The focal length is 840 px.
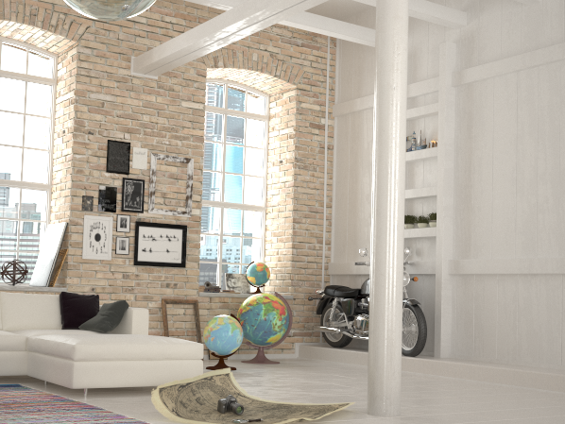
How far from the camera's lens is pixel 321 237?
11787 mm

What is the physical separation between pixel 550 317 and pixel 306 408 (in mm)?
3785

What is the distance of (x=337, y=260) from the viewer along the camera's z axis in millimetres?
11776

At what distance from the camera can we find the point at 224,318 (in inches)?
362

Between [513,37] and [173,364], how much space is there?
5.48 metres

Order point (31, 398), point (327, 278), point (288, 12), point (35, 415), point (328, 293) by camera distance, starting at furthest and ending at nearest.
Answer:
point (327, 278) → point (328, 293) → point (288, 12) → point (31, 398) → point (35, 415)

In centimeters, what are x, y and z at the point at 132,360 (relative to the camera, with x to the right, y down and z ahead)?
(-119, 117, 658)

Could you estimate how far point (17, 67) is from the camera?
10.1 metres

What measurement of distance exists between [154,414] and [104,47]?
5.67 metres

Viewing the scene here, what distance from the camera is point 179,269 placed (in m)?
10.4

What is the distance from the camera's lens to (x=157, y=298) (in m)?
10.2

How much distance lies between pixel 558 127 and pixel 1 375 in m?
6.07

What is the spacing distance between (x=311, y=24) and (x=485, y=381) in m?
4.65

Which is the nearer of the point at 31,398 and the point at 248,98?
the point at 31,398

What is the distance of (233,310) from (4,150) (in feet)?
11.4

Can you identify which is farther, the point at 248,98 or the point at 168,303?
the point at 248,98

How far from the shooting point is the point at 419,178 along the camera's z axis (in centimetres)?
1060

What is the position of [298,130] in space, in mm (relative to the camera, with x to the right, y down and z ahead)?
(207, -1114, 11656)

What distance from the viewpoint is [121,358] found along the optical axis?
6.51m

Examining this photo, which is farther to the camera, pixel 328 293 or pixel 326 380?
pixel 328 293

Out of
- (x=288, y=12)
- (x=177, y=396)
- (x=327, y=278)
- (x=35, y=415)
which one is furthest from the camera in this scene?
(x=327, y=278)

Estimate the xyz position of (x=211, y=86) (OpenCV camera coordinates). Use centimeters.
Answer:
(-99, -174, 1170)

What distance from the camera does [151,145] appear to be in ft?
33.9
